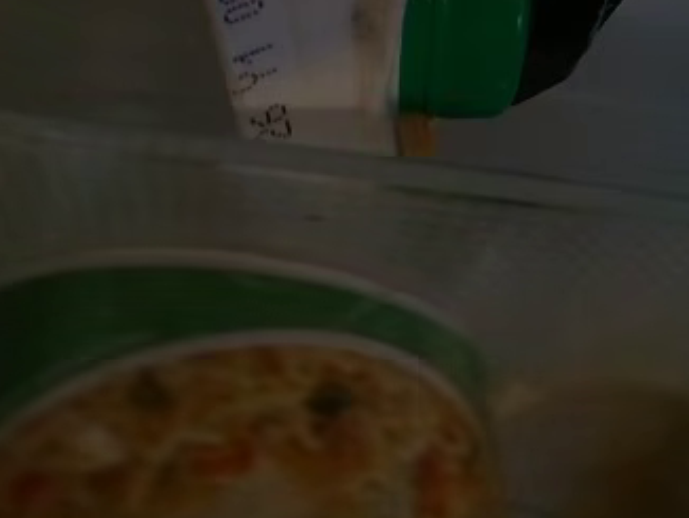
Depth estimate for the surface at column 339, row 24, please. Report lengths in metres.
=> 0.074
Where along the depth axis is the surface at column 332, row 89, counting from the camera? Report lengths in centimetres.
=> 7.9
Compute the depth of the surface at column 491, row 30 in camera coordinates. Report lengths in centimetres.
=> 7.5
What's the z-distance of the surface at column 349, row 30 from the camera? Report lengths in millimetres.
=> 74
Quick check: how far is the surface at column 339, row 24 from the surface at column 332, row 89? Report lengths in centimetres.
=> 0.7
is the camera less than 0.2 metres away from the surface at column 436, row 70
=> Yes
